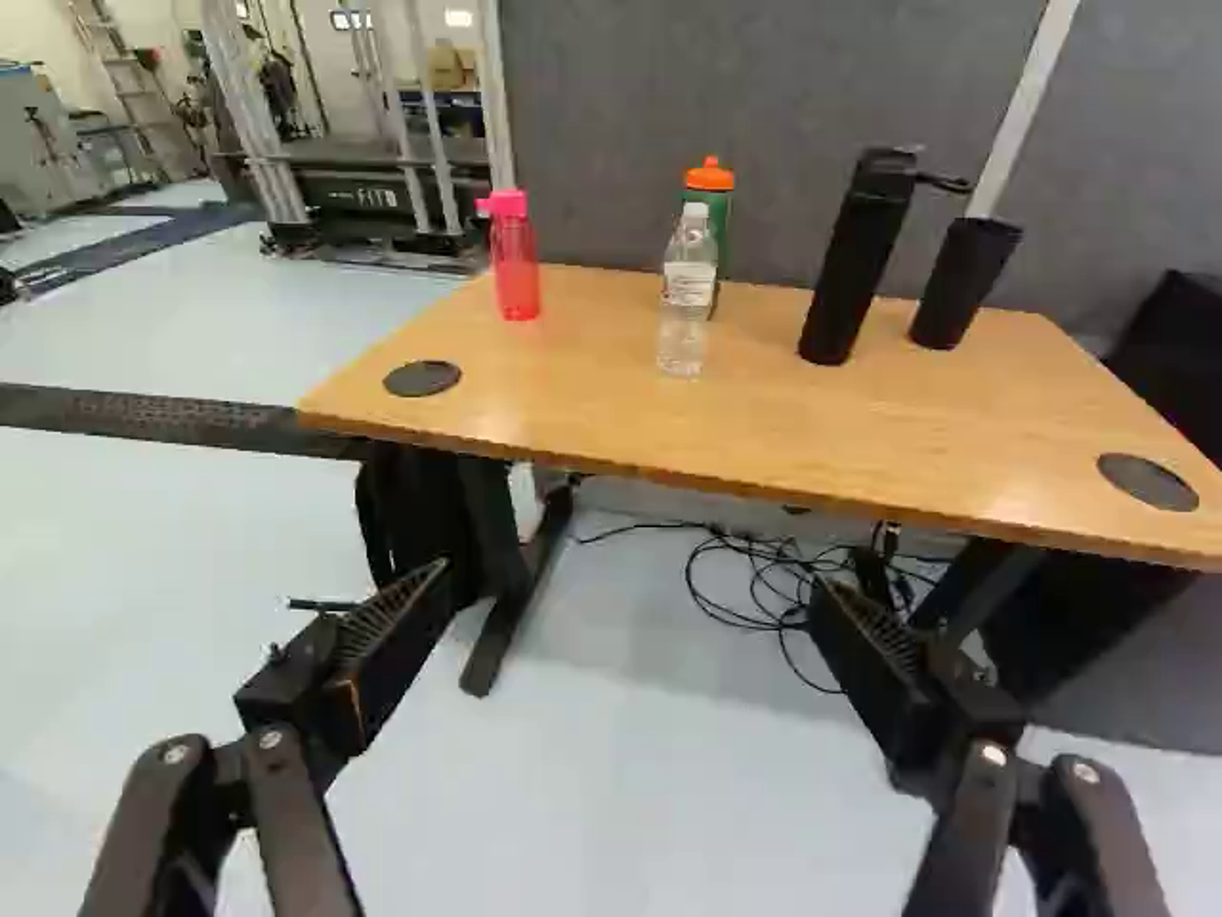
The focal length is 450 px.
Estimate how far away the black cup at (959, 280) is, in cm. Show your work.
Physical span: about 7.8 cm
Edge pixels: (934, 268), (985, 293)
Apparent span = sqrt((985 - 934)^2 + (293 - 268)^2) = 57 px
Distance = focal length * physical span / apparent span = 450 * 7.8 / 57 = 61.6 cm
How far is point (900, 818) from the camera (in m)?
0.82
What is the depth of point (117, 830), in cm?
8.2
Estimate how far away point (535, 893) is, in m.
0.73
